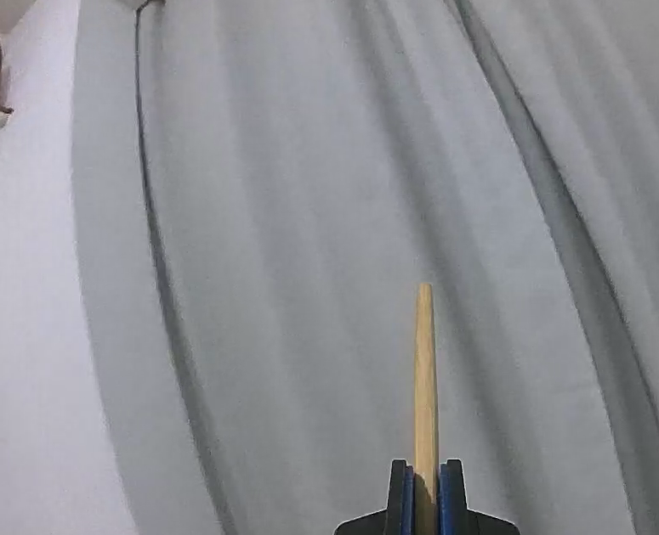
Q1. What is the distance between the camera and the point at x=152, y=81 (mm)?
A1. The point at x=152, y=81 sits about 1396 mm away.

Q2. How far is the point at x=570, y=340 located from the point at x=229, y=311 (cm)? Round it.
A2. It comes to 75 cm.

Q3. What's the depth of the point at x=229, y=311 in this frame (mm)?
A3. 1223 mm, roughly.

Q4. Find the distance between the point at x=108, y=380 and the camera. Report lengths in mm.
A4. It's about 1146 mm away.

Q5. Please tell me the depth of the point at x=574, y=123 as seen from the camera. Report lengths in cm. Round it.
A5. Depth: 82 cm.

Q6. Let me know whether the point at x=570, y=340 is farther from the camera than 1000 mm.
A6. no

